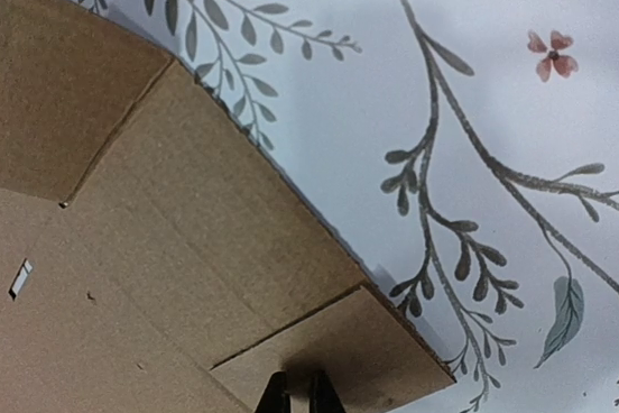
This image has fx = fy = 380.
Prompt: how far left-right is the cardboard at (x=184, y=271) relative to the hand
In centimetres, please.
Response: 2.9 cm to the left, approximately.

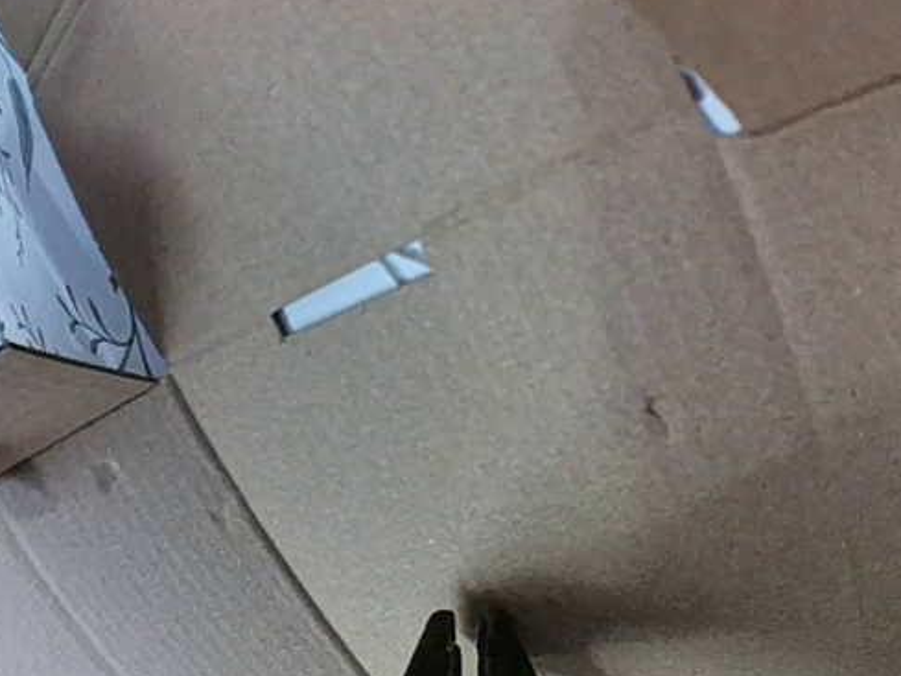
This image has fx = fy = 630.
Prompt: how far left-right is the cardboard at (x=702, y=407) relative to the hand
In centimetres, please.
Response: 2.5 cm to the right, approximately.

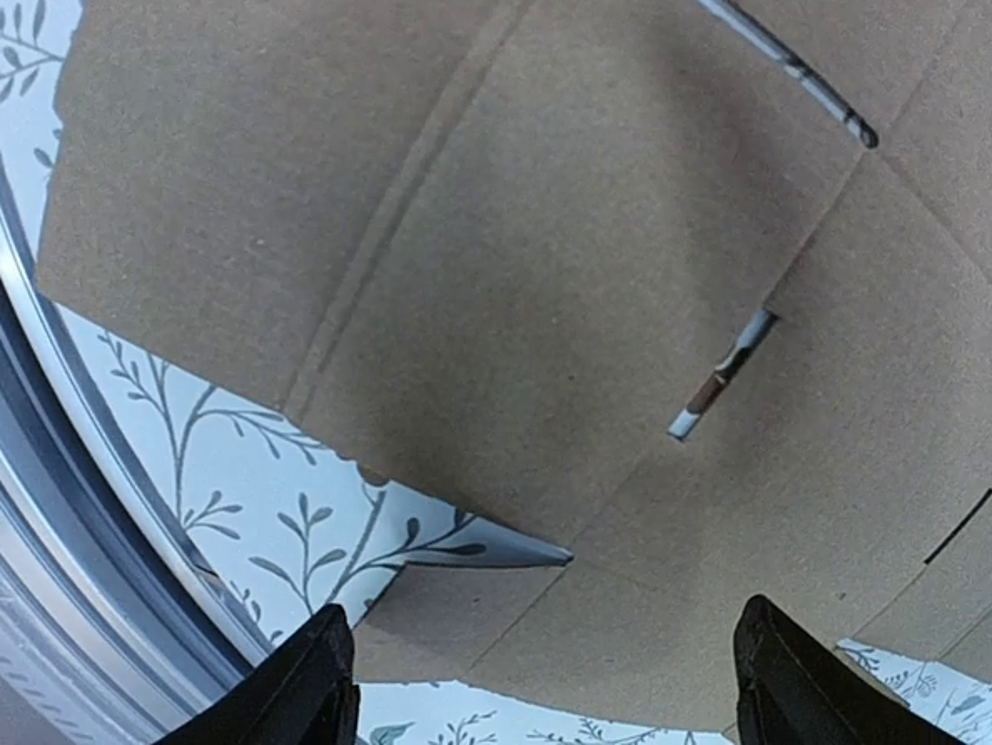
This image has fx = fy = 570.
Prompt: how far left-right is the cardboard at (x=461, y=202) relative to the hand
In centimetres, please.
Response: 1.3 cm to the left, approximately.

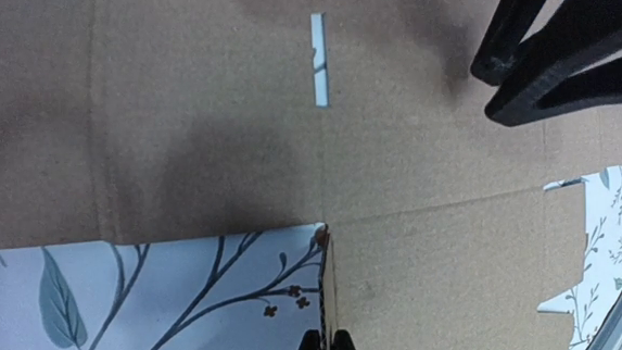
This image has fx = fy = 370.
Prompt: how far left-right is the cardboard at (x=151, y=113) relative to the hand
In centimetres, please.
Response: 4.8 cm to the left, approximately.

